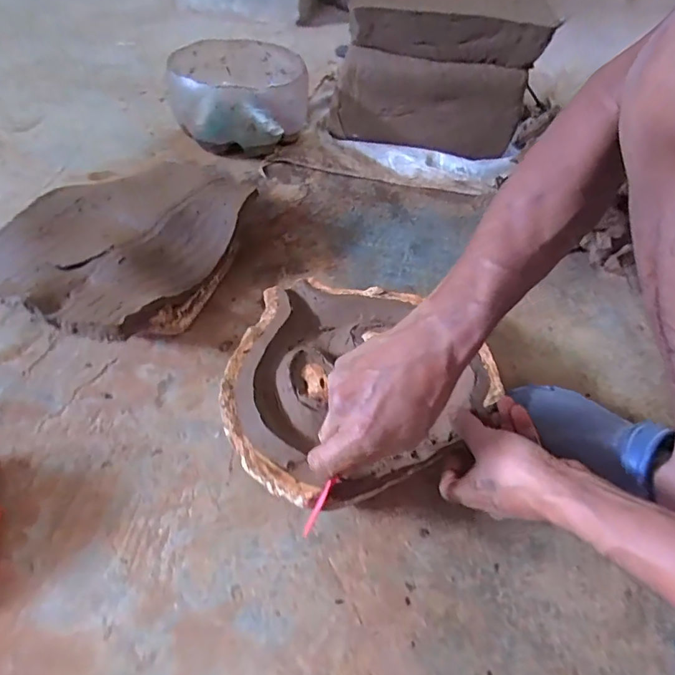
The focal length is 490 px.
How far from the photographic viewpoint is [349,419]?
36.1 centimetres

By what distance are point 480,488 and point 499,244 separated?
0.199m

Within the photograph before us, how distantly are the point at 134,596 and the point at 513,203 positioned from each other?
1.461 ft

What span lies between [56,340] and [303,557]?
38.0cm

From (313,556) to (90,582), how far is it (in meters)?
0.190

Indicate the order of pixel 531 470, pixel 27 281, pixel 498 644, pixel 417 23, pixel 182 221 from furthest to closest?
1. pixel 417 23
2. pixel 182 221
3. pixel 27 281
4. pixel 498 644
5. pixel 531 470

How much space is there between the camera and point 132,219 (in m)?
0.639

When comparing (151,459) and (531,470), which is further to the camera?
(151,459)

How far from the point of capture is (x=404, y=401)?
1.176 ft

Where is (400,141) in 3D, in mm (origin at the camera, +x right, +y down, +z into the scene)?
(115, -359, 890)

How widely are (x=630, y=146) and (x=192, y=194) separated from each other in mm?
547

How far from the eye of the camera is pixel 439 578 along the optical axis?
44.9 centimetres

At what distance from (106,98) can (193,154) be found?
30.2cm

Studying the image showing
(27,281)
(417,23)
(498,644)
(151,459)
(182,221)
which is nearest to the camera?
(498,644)

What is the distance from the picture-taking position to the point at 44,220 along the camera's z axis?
62.5 cm

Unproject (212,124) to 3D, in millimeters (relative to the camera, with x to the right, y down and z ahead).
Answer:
(-207, -353, 807)

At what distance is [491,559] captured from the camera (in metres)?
0.463

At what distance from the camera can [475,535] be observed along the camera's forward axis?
47.7 cm

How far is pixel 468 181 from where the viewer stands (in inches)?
33.81

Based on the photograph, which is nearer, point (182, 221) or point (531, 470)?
point (531, 470)

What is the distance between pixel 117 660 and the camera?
391 millimetres

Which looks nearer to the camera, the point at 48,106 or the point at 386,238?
the point at 386,238

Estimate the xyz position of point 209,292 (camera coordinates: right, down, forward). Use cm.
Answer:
(-16.4, -5.9, 63.2)
